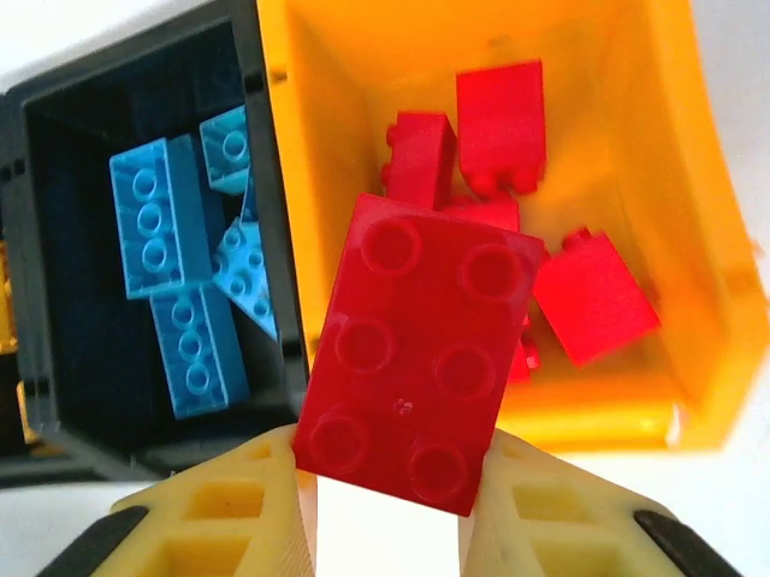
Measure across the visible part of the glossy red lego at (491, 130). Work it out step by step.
Real size ≈ 3.1 cm
Opposite edges: (457, 132), (543, 127)
Size in pixels = √((543 - 457)² + (132 - 127)²) = 86 px
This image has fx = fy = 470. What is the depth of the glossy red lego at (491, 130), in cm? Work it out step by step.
Distance = focal length × real size / size in pixels = 470 × 3.1 / 86 = 16.9 cm
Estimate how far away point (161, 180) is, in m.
0.208
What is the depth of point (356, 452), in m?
0.078
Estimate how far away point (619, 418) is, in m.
0.158
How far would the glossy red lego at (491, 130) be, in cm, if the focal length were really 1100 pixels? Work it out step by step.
Distance = focal length × real size / size in pixels = 1100 × 3.1 / 86 = 39.7 cm
